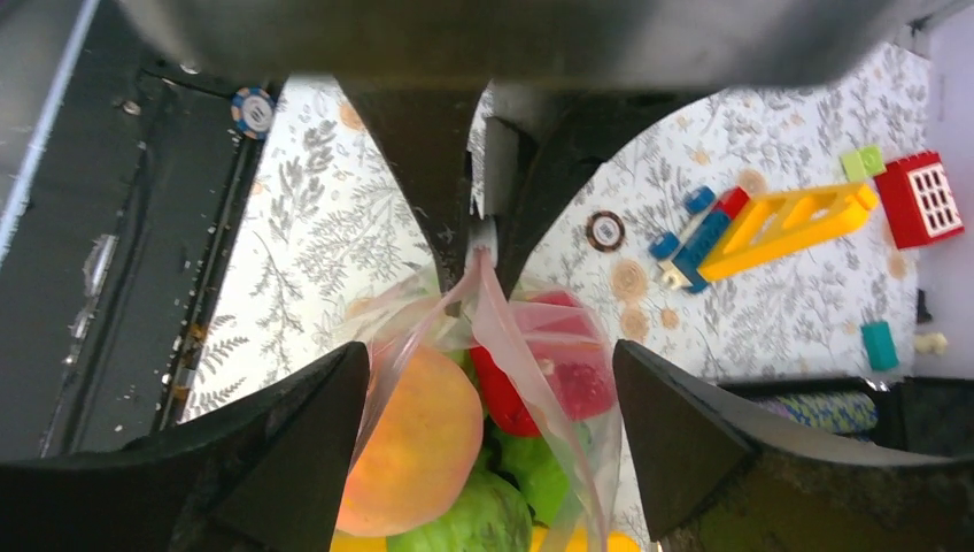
### Tap the chip at (252, 106) on its side farthest from the bumpy green fruit at (485, 526). Does it scoot left or right as the camera sees it?
right

### From the camera's angle, does the bumpy green fruit at (485, 526) head right if it's pushed at the chip at (252, 106)?
no

### If the arm drove the camera straight at either of the chip at (252, 106) or the bumpy green fruit at (485, 526) at the same speed, which would leave less time to stop before impact?
the bumpy green fruit

